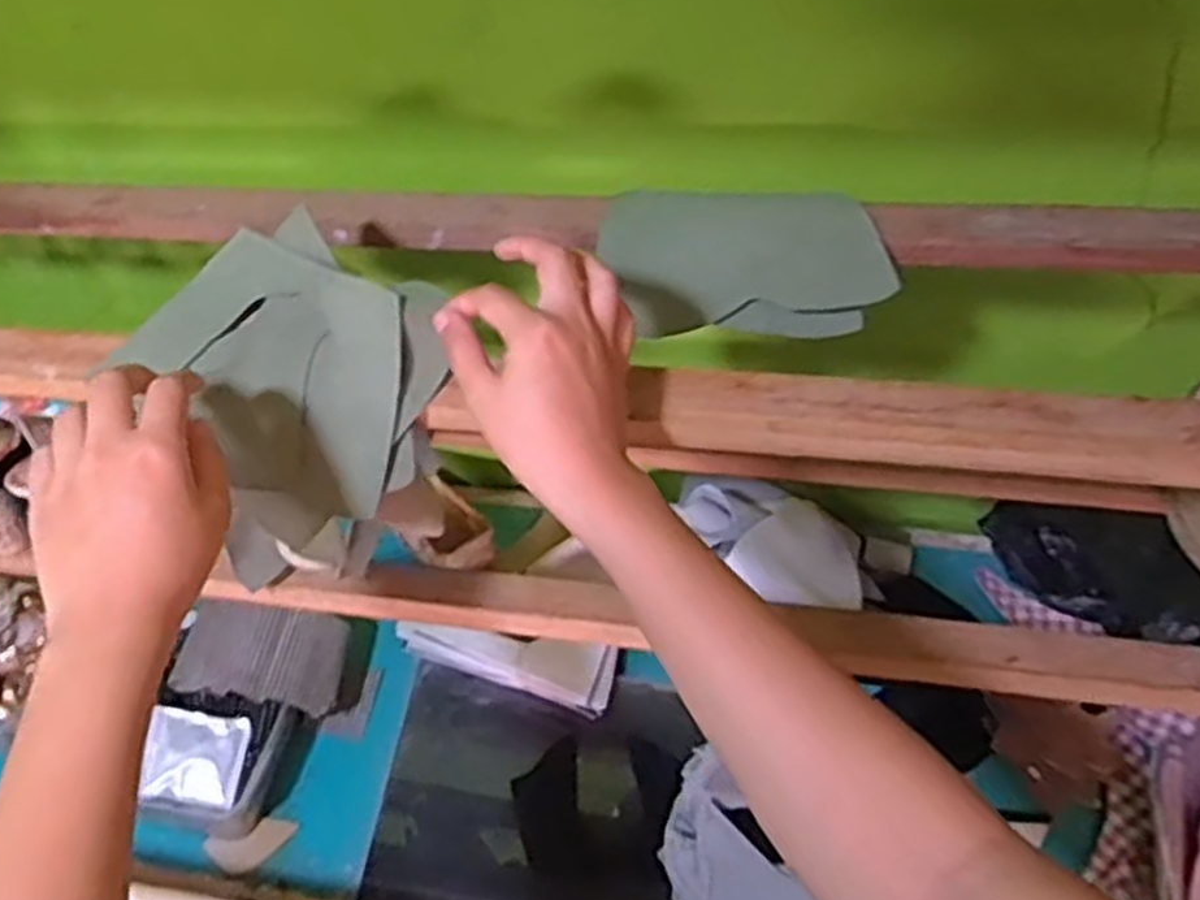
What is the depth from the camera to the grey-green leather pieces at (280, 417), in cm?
54.6
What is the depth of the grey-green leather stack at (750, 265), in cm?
60.3
